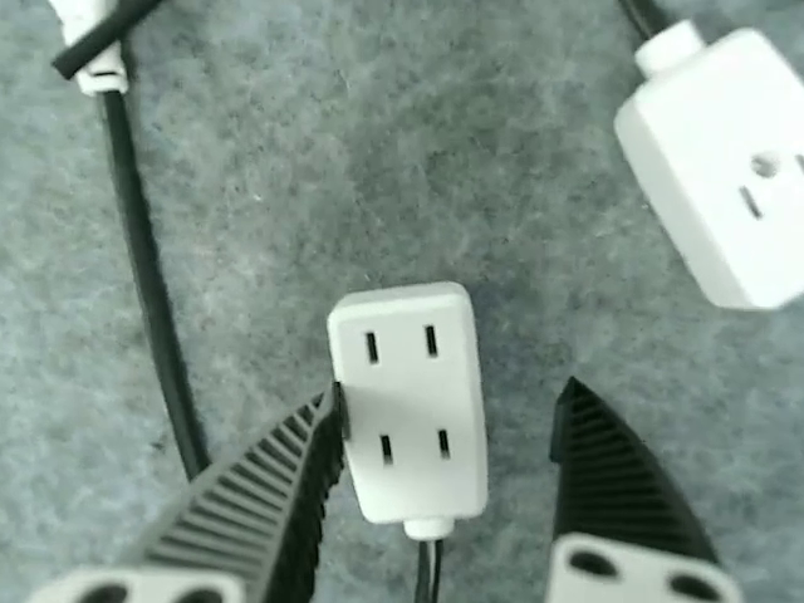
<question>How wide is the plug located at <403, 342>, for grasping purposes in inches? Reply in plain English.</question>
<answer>It measures about 1.1 inches.</answer>
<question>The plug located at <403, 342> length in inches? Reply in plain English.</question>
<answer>I'd say 2.2 inches.</answer>
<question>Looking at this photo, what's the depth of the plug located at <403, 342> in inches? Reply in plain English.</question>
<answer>Looks like 4.4 inches.</answer>
